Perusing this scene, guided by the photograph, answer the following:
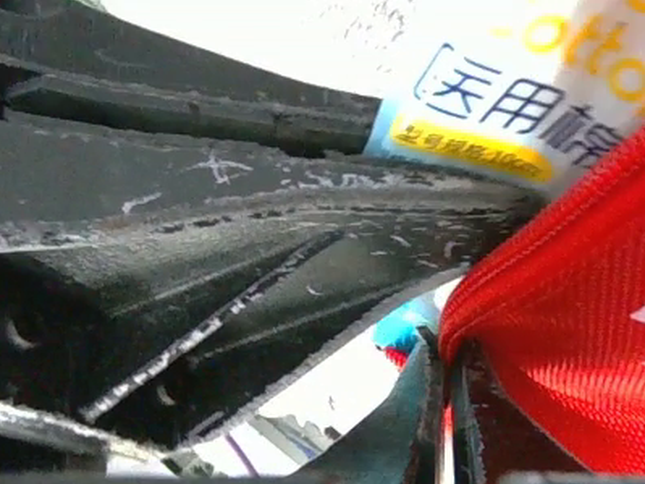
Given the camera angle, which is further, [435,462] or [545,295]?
[545,295]

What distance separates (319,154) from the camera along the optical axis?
0.106 meters

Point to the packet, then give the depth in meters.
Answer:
[573, 80], 0.089 meters

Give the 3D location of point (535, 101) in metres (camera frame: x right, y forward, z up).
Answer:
(0.029, 0.094, 0.020)

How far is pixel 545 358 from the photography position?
0.399 ft

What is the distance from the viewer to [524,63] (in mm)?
89

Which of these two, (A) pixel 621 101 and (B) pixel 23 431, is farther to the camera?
(B) pixel 23 431

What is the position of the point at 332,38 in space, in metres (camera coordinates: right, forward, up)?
(0.003, 0.164, 0.047)

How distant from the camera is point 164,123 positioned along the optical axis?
0.332 feet

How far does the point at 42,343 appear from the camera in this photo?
0.371ft

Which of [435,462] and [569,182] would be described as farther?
[569,182]

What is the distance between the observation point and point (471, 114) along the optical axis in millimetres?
98

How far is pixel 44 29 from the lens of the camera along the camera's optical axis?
0.329ft

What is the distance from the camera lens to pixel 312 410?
0.393m

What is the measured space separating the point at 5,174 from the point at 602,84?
0.074m

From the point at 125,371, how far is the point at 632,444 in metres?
0.093

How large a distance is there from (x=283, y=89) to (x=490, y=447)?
59mm
